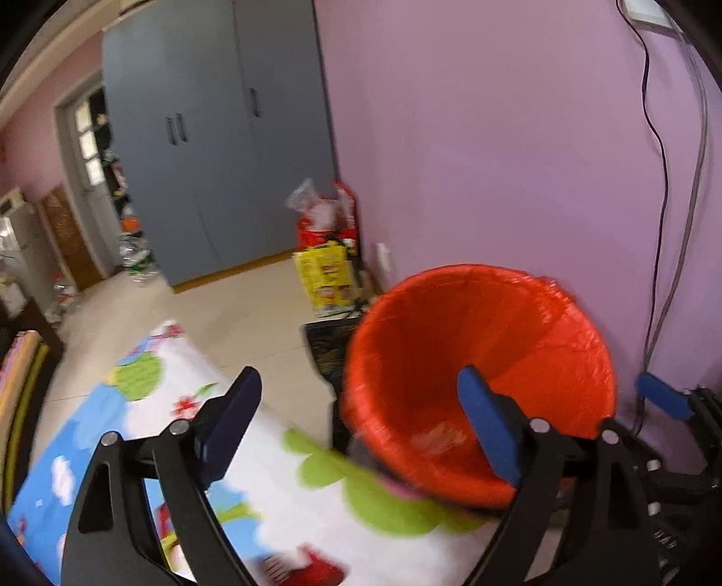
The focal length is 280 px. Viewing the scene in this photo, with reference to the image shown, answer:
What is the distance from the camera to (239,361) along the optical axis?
3.613 ft

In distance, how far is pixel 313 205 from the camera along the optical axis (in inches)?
55.56

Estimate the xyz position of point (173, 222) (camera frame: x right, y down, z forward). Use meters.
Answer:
(-1.064, -0.424, 1.291)

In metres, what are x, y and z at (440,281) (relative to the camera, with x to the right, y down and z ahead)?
(0.094, -0.018, 0.314)

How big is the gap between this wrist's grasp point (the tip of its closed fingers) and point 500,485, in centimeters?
13.0

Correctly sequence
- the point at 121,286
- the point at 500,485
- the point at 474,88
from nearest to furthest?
1. the point at 500,485
2. the point at 474,88
3. the point at 121,286

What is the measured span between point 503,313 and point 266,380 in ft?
3.09

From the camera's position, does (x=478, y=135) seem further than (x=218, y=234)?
No

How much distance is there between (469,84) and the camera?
0.31 m

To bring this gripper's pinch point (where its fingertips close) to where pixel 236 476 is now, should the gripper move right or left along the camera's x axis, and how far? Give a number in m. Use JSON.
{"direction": "left", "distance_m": 0.106}

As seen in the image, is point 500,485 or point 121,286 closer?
point 500,485

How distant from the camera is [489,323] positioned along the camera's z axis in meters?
0.34

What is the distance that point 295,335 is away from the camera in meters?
1.20

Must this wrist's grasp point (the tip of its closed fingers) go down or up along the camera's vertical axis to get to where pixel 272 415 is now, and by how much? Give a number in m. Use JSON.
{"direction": "down", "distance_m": 0.080}

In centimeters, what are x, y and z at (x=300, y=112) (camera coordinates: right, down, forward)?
(-30.9, -96.2, 119.7)

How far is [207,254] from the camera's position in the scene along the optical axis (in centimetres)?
147.8

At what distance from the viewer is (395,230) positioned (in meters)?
0.84

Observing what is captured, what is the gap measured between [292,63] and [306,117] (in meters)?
0.33

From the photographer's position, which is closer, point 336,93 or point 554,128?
point 554,128

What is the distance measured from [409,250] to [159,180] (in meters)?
1.37

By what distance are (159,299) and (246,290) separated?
2.417 ft

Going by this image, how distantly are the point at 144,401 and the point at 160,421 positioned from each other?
4.8 cm

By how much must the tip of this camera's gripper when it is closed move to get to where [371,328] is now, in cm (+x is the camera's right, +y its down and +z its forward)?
(1.1, -0.5, 12.5)

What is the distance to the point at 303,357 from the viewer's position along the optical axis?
1.10 metres

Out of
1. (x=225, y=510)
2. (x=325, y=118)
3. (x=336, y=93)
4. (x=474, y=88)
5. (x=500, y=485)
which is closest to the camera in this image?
(x=500, y=485)

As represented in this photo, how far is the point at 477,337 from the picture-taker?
1.187 ft

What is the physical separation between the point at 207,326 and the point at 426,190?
1247 millimetres
